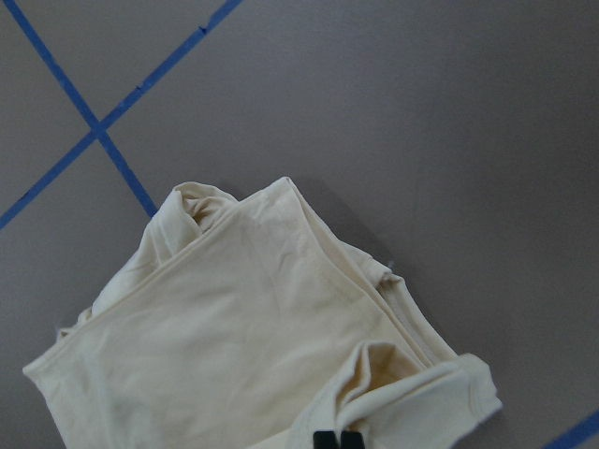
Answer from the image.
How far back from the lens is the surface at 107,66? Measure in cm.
About 38.3 centimetres
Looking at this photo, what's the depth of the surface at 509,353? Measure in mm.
About 280 millimetres
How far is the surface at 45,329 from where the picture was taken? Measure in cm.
About 36.9 centimetres
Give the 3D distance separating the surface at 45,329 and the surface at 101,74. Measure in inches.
About 9.0 inches
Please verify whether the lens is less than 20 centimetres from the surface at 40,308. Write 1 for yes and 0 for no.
0
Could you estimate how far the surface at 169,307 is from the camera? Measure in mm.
About 314 millimetres
